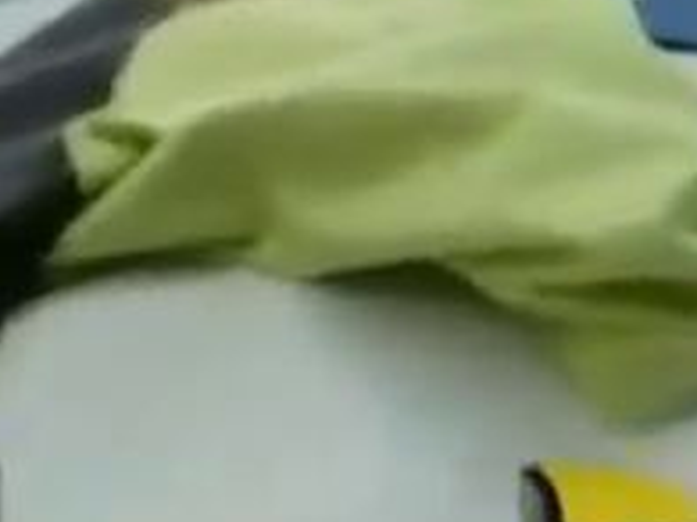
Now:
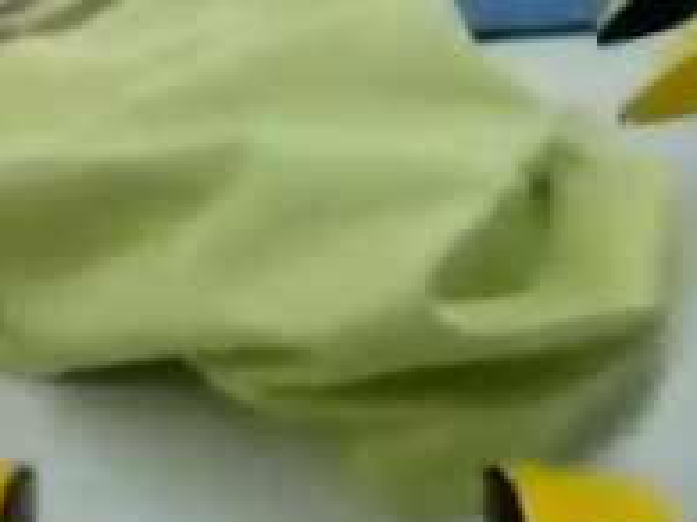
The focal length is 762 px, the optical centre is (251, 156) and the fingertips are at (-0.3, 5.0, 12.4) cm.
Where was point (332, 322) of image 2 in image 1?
[600, 232]
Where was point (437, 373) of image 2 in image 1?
[665, 287]
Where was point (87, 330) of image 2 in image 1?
[373, 233]
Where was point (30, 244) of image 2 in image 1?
[318, 159]
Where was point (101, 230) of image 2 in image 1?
[388, 151]
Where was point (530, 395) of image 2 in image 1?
out of view
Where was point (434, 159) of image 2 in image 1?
[659, 124]
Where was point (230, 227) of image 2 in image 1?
[512, 153]
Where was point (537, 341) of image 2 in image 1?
out of view
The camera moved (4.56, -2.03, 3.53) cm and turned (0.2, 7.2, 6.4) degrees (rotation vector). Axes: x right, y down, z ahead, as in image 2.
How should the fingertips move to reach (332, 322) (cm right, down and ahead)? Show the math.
In image 1: (600, 232)
Lens distortion: too large to triangulate
Depth ≈ 13.4 cm
Right of the camera = (x - centre x) * depth / focal length = (332 - 251) * 13.4 / 762 = 1.4 cm
Down from the camera = (y - centre y) * depth / focal length = (322 - 156) * 13.4 / 762 = 2.9 cm
Offset = (right, down, depth) - fingertips = (1.4, 2.9, 13.4) - (-0.3, 5.0, 12.4) = (1.7, -2.1, 1.0) cm
Would the fingertips close on that exact spot? no
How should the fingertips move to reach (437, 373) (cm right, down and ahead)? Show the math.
In image 1: (665, 287)
Lens distortion: noticeable, but triangulation still works here
Corrected for the turn = (665, 287) rotated by (-0.2, -7.2, -6.4) degrees = (560, 243)
Parallax in y = 243 - 373 = -130 px
Pixels from centre = 243 - 156 = 87 px
Depth = (focal length * move down - pixels from centre * move ahead) / parallax = (762 * (-2.03) - 87 * 3.53) / (-130) = (-1546.86 - 307.11) / (-130) = -1853.97 / (-130) = 14.3 cm
Right of the camera ≈ 3.7 cm
Down from the camera ≈ 4.3 cm
Offset = (right, down, depth) - fingertips = (3.7, 4.3, 14.3) - (-0.3, 5.0, 12.4) = (4.0, -0.7, 1.9) cm
Would the fingertips close on that exact spot? no
